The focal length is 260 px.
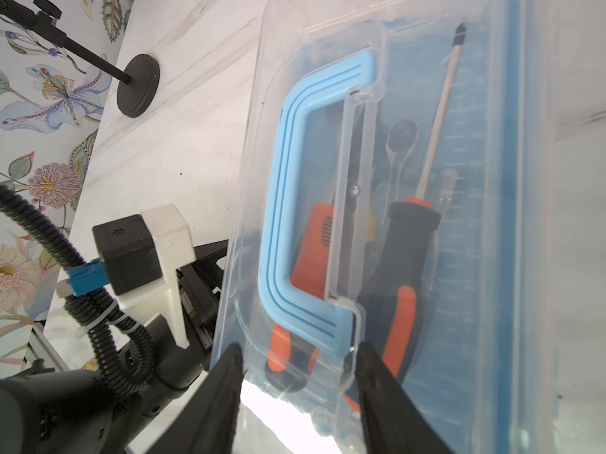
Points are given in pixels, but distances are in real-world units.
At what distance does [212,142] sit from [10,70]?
458 mm

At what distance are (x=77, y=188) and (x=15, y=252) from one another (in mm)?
161

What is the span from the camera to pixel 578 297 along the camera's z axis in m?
0.166

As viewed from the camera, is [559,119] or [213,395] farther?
[559,119]

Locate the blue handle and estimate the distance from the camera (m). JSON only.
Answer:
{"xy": [285, 197], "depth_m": 0.130}

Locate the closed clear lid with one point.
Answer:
[455,236]

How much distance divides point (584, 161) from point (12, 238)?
0.840m

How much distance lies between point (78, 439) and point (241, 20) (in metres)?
0.448

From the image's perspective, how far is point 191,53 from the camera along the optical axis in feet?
1.322

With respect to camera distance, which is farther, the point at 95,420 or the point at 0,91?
the point at 0,91

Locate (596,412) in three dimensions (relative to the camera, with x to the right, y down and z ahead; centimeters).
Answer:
(17.2, 10.1, 15.9)

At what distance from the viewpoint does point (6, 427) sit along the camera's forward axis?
12.2 cm

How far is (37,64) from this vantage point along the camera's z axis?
0.474 metres

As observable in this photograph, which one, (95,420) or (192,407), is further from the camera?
(95,420)

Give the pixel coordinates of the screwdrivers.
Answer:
[408, 244]

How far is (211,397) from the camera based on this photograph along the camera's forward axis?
0.069m

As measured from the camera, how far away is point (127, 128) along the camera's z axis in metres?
0.470

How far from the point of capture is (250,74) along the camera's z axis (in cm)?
33.1

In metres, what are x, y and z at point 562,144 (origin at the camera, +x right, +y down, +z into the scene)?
(0.179, -0.054, 0.177)

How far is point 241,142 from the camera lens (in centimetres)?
32.4
